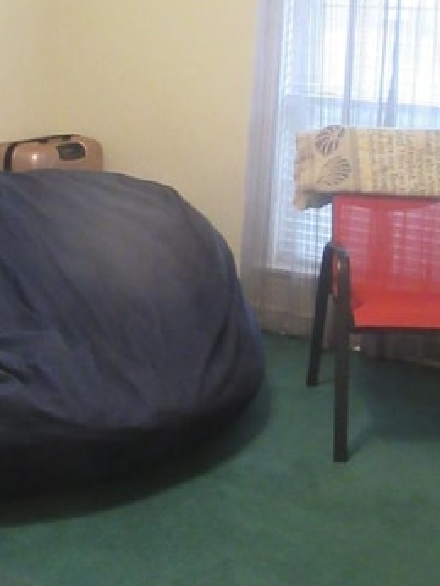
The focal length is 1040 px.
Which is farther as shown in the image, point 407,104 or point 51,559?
point 407,104

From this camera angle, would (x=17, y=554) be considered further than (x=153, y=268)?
No

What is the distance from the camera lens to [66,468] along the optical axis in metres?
2.79

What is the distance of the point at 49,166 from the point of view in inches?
169

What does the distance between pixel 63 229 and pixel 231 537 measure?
1.23 m

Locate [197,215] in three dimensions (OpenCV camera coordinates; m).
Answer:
(-0.08, -0.28, 3.71)

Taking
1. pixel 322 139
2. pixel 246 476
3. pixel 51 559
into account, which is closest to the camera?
pixel 51 559

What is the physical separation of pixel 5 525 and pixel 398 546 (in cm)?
102

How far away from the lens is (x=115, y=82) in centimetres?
452

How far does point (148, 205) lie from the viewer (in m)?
3.66

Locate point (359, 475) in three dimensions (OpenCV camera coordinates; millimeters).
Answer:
(413, 537, 3136)

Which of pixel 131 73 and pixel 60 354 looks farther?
pixel 131 73

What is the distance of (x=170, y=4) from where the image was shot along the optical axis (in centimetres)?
432

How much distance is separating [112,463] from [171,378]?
0.32m

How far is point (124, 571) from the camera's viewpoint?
8.40 feet

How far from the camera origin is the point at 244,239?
4.24 metres

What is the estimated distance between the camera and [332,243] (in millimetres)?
3580

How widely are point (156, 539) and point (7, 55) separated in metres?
2.45

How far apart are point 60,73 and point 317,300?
1763 mm

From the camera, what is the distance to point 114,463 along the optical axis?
287 centimetres

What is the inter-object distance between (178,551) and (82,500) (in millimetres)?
355

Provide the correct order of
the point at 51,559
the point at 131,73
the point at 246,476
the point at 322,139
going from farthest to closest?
the point at 131,73
the point at 322,139
the point at 246,476
the point at 51,559

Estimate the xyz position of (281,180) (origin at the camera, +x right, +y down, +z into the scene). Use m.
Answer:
(0.25, -0.45, 4.14)
